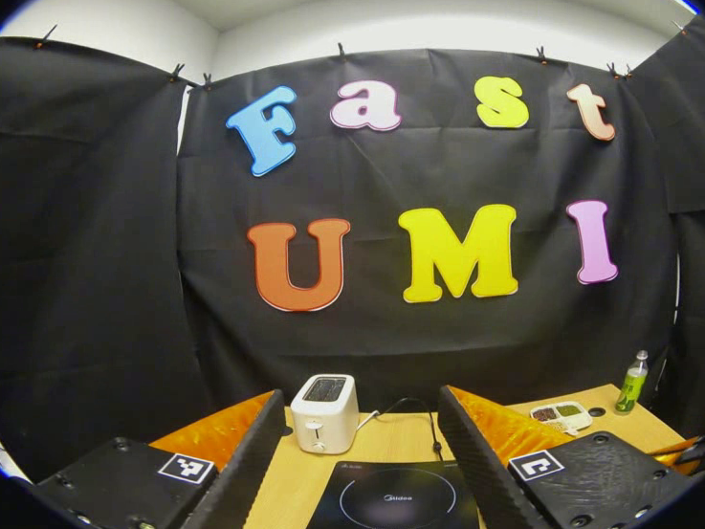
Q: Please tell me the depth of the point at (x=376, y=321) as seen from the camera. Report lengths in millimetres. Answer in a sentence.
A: The camera sees the point at (x=376, y=321) at a depth of 855 millimetres.
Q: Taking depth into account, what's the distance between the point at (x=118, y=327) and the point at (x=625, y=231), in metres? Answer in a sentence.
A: The distance separating the point at (x=118, y=327) and the point at (x=625, y=231) is roughly 1.600 metres.
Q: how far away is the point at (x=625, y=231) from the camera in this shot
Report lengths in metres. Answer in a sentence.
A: The distance between the lens and the point at (x=625, y=231) is 0.708 metres.
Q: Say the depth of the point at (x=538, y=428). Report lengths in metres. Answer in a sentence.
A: The point at (x=538, y=428) has a depth from the camera of 0.089 metres.
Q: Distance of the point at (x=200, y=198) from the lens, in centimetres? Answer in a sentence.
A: The point at (x=200, y=198) lies at roughly 91.8 centimetres from the camera.
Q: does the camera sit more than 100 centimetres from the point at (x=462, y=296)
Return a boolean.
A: False
